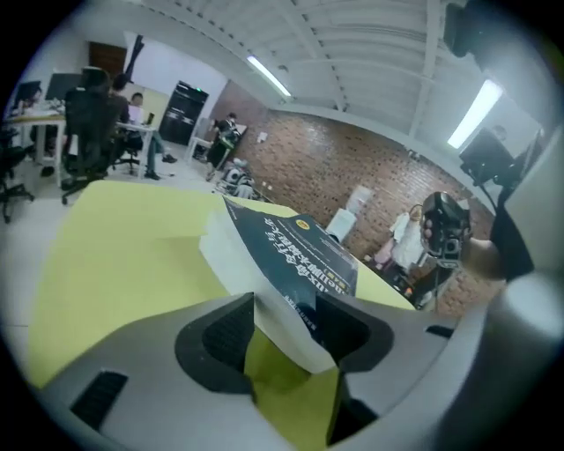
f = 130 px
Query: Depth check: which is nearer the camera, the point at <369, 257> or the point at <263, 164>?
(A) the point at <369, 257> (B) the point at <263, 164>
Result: (A) the point at <369, 257>
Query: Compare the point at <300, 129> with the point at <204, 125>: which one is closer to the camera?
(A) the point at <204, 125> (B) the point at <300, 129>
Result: (B) the point at <300, 129>
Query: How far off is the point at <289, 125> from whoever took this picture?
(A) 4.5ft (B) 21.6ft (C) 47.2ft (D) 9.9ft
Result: (D) 9.9ft
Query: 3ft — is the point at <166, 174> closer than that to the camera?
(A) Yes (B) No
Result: (B) No
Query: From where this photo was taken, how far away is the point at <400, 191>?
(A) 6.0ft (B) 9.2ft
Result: (A) 6.0ft
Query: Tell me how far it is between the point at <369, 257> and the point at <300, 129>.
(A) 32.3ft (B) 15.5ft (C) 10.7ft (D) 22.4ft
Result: (C) 10.7ft
